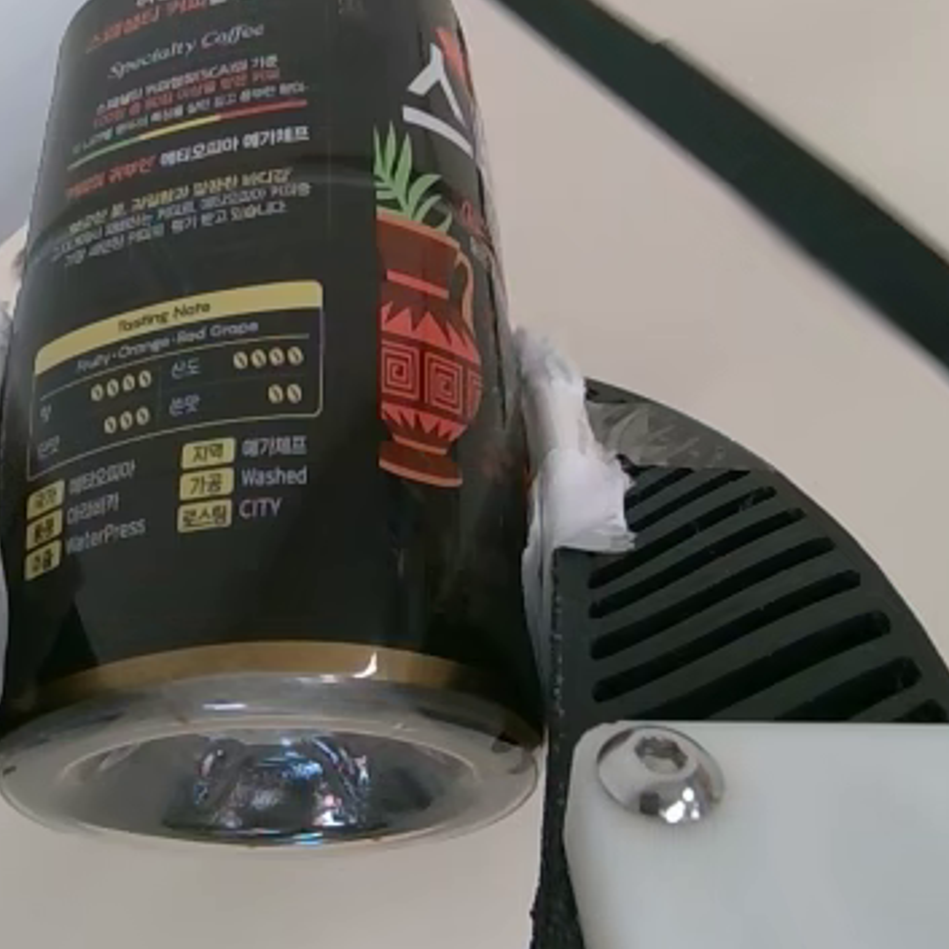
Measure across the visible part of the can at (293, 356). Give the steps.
Real size ≈ 5.1 cm
Edge pixels: (9, 356), (512, 356)
Apparent size = 512 - 9 = 503 px
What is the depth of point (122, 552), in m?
0.091
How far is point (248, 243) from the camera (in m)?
0.100
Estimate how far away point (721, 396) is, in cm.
22.5
